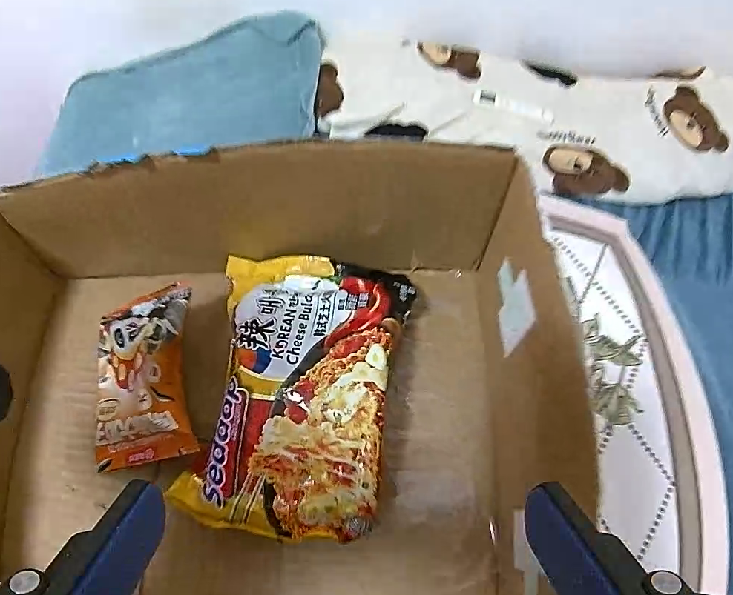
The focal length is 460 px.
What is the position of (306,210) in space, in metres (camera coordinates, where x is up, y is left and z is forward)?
(0.055, 0.037, 0.283)

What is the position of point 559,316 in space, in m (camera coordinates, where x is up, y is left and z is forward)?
(-0.007, -0.088, 0.195)

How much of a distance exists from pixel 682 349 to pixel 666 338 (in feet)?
0.057

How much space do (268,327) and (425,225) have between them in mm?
119

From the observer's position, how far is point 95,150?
66.2 centimetres

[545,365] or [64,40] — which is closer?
[545,365]

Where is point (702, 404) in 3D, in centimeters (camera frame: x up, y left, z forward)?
(-7.1, -25.7, 27.3)

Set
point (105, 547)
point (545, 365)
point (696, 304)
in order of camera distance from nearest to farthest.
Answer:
point (105, 547), point (545, 365), point (696, 304)

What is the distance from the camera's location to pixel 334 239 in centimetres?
30.5

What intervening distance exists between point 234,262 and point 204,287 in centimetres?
3.2

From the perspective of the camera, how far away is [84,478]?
0.243 m

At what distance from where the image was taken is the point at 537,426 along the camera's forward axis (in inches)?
8.07

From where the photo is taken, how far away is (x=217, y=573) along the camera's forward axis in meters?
0.217

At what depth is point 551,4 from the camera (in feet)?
2.170

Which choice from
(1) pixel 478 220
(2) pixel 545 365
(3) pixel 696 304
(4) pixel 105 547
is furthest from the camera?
(3) pixel 696 304

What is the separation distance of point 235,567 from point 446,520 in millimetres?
126

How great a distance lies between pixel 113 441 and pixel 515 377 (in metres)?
0.243

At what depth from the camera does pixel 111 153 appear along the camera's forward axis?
0.649 metres

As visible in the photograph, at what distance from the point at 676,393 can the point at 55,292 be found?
49.5cm

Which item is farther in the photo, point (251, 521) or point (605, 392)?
point (605, 392)

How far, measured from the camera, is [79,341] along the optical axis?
0.970 feet

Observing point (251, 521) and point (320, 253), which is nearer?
point (251, 521)

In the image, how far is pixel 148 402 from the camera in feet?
0.829
